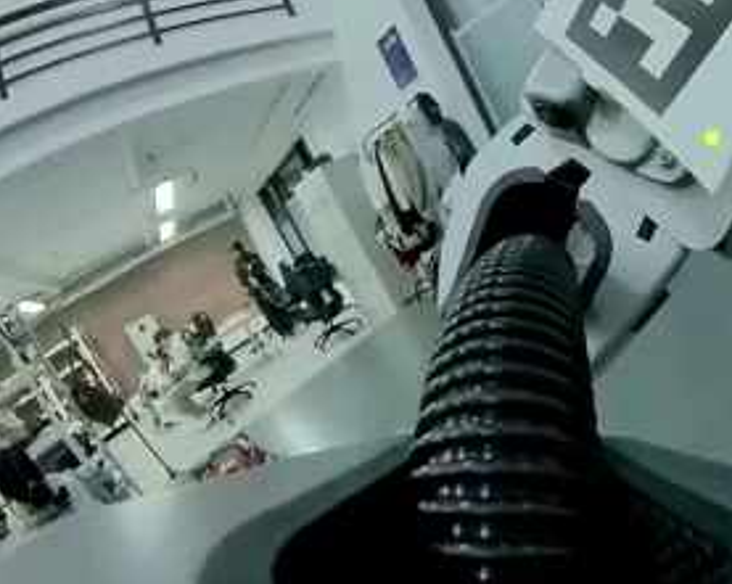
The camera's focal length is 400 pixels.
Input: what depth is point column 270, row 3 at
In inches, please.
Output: about 138.0 in
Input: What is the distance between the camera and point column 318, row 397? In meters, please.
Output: about 2.969 m
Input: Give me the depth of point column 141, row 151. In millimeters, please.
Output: about 4062 mm
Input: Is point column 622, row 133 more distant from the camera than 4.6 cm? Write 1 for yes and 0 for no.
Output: 1
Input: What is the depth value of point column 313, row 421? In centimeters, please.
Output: about 261.7 cm
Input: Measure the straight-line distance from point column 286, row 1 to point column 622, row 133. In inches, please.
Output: about 180.3 in
